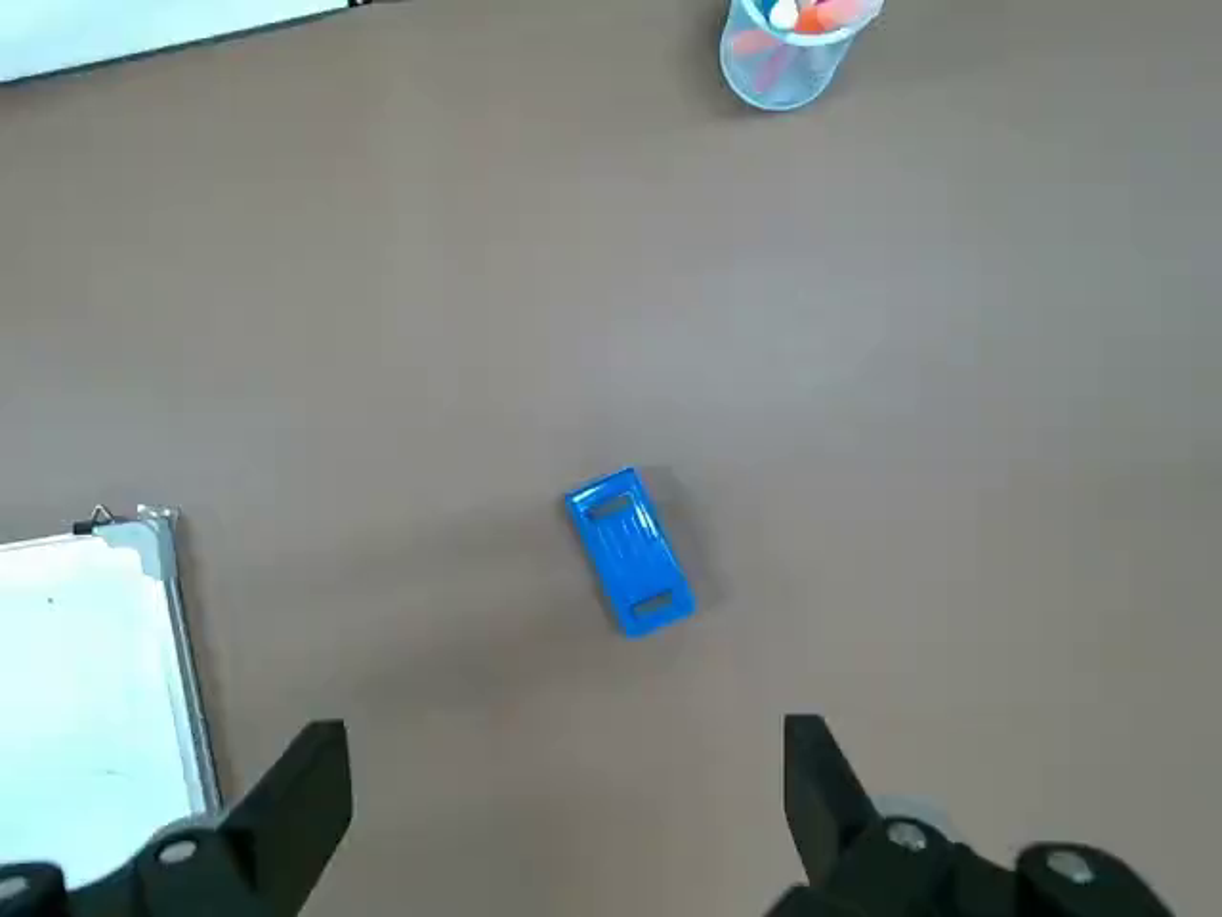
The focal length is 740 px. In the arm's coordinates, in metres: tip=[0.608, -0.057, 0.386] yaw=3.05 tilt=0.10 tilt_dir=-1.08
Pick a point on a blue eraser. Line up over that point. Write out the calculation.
Blue eraser: at (613, 514)
Going straight down, the gripper lands at: (632, 527)
Gap right in the picture ≈ -0.012 m
Gap up in the picture ≈ 0.009 m
Picture right, in the arm's axes = (cos(yaw), sin(yaw)) = (cos(3.05), sin(3.05)) = (-0.996, 0.091)
Picture up, in the arm's axes = (-sin(yaw), cos(yaw)) = (-0.091, -0.996)
Move = gap right × picture right + gap up × picture up = -0.012 × (-0.996, 0.091) + 0.009 × (-0.091, -0.996) = (0.011, -0.010) m
New position = tip + move = (0.608, -0.057) + (0.011, -0.010) = (0.619, -0.067) m
Distance to move = √(0.011² + (-0.010)²) = 0.015 m
Lined up before moving (within 0.02 m)? 0.015 < 0.02, so yes
